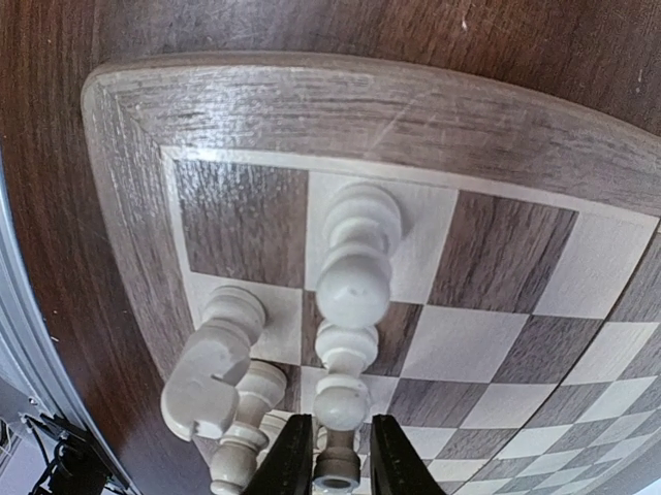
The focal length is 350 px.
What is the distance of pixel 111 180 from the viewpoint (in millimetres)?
73

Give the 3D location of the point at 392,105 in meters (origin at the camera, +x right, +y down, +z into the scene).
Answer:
(0.010, -0.025, 0.058)

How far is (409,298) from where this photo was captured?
8.2cm

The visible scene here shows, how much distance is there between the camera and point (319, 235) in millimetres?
75

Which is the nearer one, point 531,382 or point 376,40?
point 376,40

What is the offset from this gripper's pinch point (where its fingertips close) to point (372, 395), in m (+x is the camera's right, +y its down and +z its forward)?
(0.010, -0.006, 0.013)

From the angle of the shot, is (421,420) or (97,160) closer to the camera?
(97,160)

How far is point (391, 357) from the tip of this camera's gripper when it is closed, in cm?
2.7

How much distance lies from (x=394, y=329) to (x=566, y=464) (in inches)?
6.33

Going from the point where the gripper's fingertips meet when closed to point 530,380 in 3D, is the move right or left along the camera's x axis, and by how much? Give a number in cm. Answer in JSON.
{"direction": "right", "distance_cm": 6.1}

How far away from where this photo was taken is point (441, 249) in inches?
2.89

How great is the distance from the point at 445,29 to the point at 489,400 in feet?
0.37

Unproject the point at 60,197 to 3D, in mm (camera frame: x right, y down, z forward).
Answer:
(-106, -18, 106)

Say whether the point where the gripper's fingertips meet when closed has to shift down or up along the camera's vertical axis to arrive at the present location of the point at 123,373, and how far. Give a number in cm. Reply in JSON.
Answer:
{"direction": "down", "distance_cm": 2.0}

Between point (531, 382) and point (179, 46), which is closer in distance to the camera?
point (179, 46)

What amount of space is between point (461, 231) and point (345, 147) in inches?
1.17

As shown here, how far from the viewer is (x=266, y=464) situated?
0.07m

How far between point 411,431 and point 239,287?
0.281 ft

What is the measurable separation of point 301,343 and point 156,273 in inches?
1.76

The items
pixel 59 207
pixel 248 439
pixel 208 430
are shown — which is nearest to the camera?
pixel 208 430

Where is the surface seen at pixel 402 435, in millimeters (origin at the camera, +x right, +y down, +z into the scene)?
(16, 47, 77)

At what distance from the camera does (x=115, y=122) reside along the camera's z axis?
64 mm

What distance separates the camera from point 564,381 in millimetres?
96

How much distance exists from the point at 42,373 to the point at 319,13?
303 millimetres

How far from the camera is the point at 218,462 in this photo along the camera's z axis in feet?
0.24

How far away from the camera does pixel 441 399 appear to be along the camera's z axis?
0.10m

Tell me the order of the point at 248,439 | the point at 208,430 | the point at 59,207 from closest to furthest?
the point at 208,430 < the point at 248,439 < the point at 59,207
